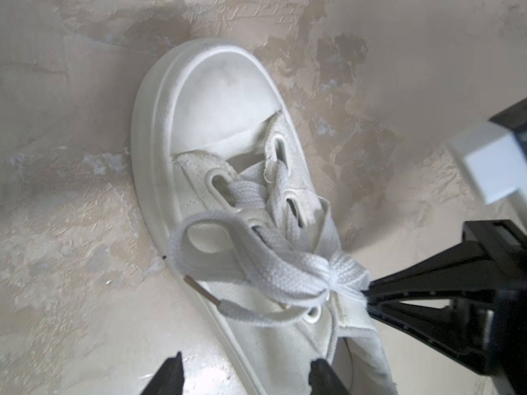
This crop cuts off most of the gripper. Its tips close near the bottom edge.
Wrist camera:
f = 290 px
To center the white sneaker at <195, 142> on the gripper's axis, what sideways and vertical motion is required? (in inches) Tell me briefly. Shift 0.9 in to the left and 2.1 in up.
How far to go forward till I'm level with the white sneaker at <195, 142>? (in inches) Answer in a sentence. Counting only the direction the gripper points, the white sneaker at <195, 142> is ahead of the jaw tips by 3.1 in.
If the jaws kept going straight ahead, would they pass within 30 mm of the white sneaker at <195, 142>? No
